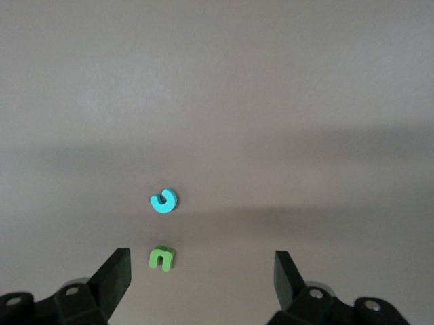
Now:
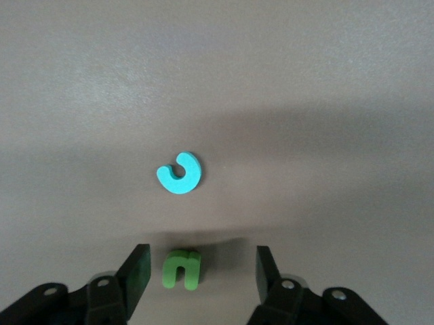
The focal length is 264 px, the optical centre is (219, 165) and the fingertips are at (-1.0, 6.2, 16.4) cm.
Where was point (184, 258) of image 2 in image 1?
[163, 251]
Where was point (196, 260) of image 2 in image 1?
[170, 253]
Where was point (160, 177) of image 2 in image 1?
[151, 201]
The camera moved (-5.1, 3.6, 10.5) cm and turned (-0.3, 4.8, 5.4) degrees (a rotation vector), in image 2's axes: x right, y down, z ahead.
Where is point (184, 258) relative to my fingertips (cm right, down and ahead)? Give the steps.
In image 1: (163, 251)
Lens distortion: small
Corrected for the turn = (163, 251) rotated by (0.3, -4.8, -5.4) degrees = (148, 257)
Parallax in x = 148 - 184 = -36 px
Pixels from centre = 148 - 219 = -71 px
Depth = (focal length * move right - pixels from centre * move ahead) / parallax = (264 * (-5.1) - (-71) * 10.5) / (-36) = (-1346.4 - (-745.5)) / (-36) = -600.9 / (-36) = 16.7 cm
Right of the camera = (x - centre x) * depth / focal length = (184 - 219) * 16.7 / 264 = -2.2 cm
Down from the camera = (y - centre y) * depth / focal length = (258 - 165) * 16.7 / 264 = 5.9 cm
From the fingertips = (right, down, depth) - fingertips = (-2.2, 5.9, 16.7) - (-1.0, 6.2, 16.4) = (-1.2, -0.3, 0.3) cm
Is that point where the fingertips would close? yes
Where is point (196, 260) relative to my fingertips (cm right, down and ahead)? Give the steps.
In image 1: (170, 253)
Lens distortion: small
Corrected for the turn = (170, 253) rotated by (0.3, -4.8, -5.4) degrees = (156, 258)
Parallax in x = 156 - 196 = -40 px
Pixels from centre = 156 - 219 = -63 px
Depth = (focal length * move right - pixels from centre * move ahead) / parallax = (264 * (-5.1) - (-63) * 10.5) / (-40) = (-1346.4 - (-661.5)) / (-40) = -684.9 / (-40) = 17.1 cm
Right of the camera = (x - centre x) * depth / focal length = (196 - 219) * 17.1 / 264 = -1.5 cm
Down from the camera = (y - centre y) * depth / focal length = (260 - 165) * 17.1 / 264 = 6.2 cm
From the fingertips = (right, down, depth) - fingertips = (-1.5, 6.2, 17.1) - (-1.0, 6.2, 16.4) = (-0.5, 0.0, 0.7) cm
Is that point where the fingertips would close? maybe
